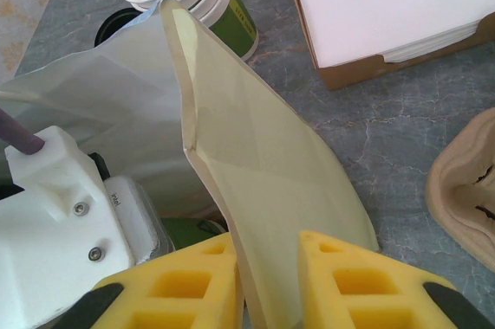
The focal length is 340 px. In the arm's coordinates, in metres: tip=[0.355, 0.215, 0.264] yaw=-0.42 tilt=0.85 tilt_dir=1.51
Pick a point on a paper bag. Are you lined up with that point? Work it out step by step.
Paper bag: pixel (250, 156)
Spot straight below the gripper: (272, 245)
Offset right in the picture ≈ -0.009 m
Offset up in the picture ≈ 0.027 m
Picture right, in the arm's axes = (cos(yaw), sin(yaw)) = (cos(-0.42), sin(-0.42)) = (0.913, -0.408)
Picture up, in the arm's axes = (-sin(yaw), cos(yaw)) = (0.408, 0.913)
Move = offset right × picture right + offset up × picture up = -0.009 × (0.913, -0.408) + 0.027 × (0.408, 0.913) = (0.003, 0.028) m
Goal = tip + move = (0.355, 0.215) + (0.003, 0.028) = (0.358, 0.243) m
Length of the move = √(0.003² + 0.028²) = 0.028 m
Lined up (within 0.02 m)? 0.028 ≥ 0.02, so no
